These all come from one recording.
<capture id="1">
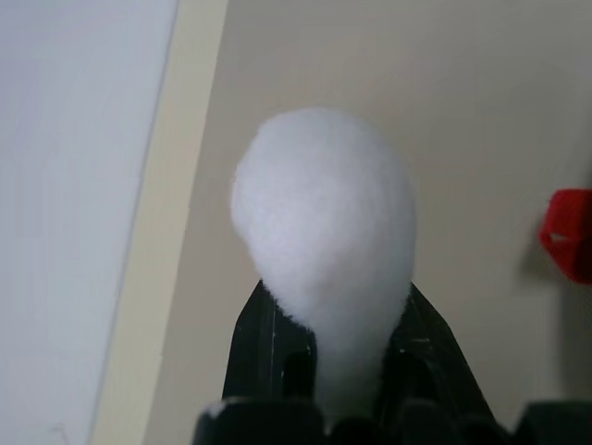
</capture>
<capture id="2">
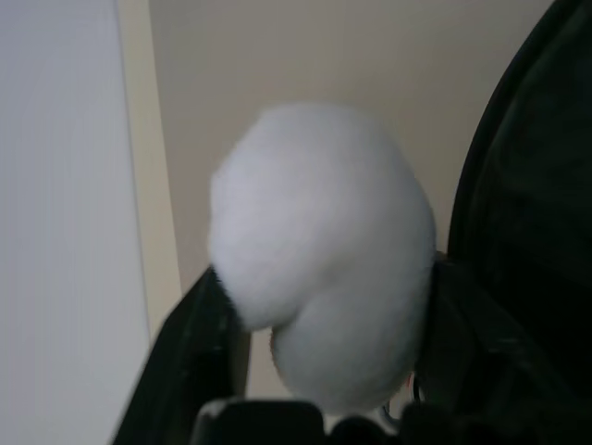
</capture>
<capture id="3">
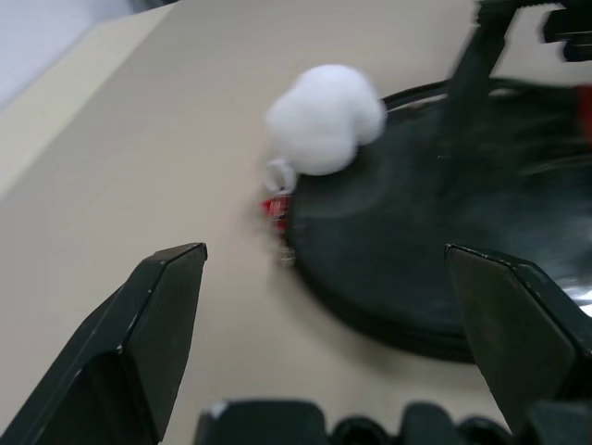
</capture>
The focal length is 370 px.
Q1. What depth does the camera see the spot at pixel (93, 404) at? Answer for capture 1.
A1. About 318 millimetres.

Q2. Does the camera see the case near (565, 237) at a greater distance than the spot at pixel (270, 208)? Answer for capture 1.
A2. Yep.

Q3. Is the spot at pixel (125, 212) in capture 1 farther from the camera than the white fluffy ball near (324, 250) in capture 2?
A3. Yep.

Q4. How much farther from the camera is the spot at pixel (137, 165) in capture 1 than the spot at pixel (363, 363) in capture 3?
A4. 176 millimetres.

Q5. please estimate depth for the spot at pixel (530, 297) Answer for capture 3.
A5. About 69 millimetres.

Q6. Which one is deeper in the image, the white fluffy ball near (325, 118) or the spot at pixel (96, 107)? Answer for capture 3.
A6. The spot at pixel (96, 107).

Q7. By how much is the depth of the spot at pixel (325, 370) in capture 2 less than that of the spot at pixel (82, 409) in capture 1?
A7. 249 millimetres.

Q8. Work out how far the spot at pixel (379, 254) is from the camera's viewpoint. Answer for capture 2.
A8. About 68 millimetres.

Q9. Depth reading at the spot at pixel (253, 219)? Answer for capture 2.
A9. About 67 millimetres.

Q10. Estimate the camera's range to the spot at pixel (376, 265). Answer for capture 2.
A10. About 68 millimetres.

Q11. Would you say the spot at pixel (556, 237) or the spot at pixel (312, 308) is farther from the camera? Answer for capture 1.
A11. The spot at pixel (556, 237).

